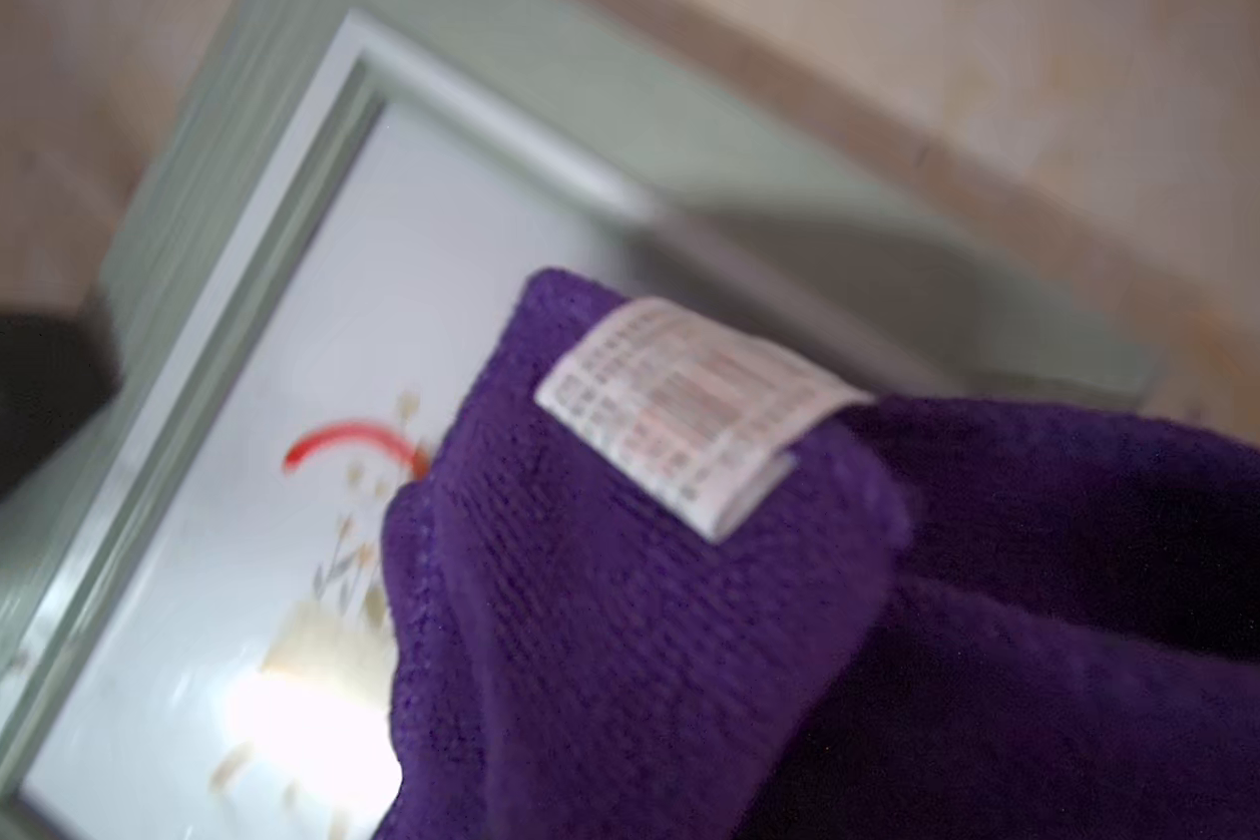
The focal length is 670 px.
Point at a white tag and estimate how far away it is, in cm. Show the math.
Position in the image: (689, 400)
Opposite edges: (603, 320), (790, 469)
Size in pixels = √((790 − 603)² + (469 − 320)²) = 239 px
Actual size ≈ 2.7 cm
Distance = focal length × actual size ÷ size in pixels = 670 × 2.7 ÷ 239 = 7.6 cm
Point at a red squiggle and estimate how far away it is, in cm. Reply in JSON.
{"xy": [354, 429], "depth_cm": 12.5}
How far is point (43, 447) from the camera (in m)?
0.116
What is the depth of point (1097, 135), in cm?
10.6
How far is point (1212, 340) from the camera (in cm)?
10.3
